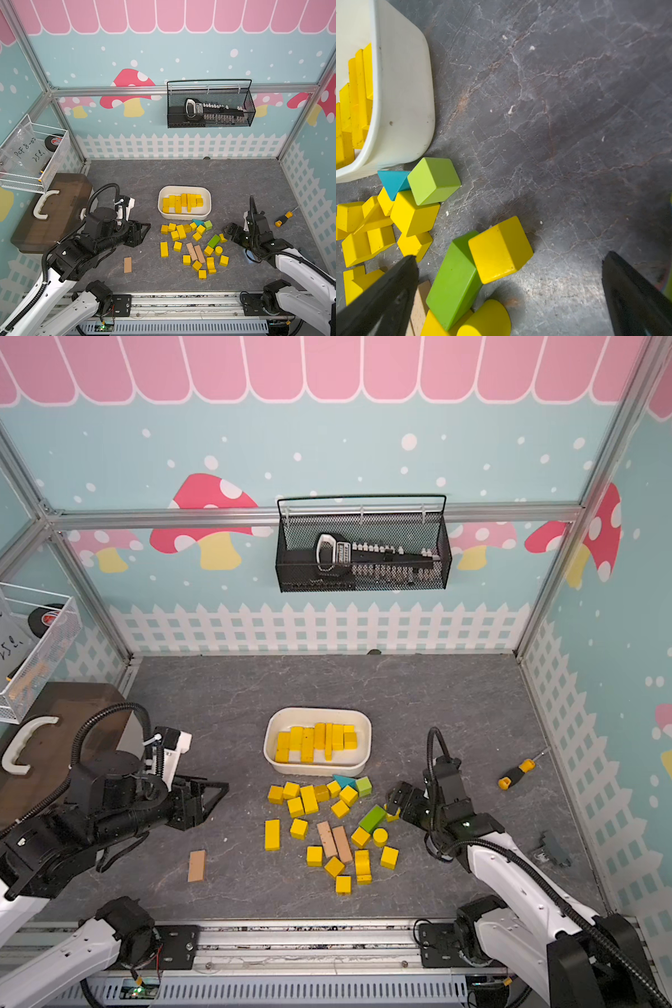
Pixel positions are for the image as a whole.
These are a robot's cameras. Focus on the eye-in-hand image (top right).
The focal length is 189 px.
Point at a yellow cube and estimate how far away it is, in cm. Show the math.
Pixel: (500, 248)
Endpoints: (474, 262), (527, 238)
Apparent size = √((527 − 474)² + (262 − 238)²) = 58 px
Physical size ≈ 4.0 cm
Depth = focal length × physical size / apparent size = 189 × 4.0 / 58 = 13.0 cm
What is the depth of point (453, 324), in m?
0.150
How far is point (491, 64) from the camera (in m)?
0.168
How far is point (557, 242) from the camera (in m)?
0.135
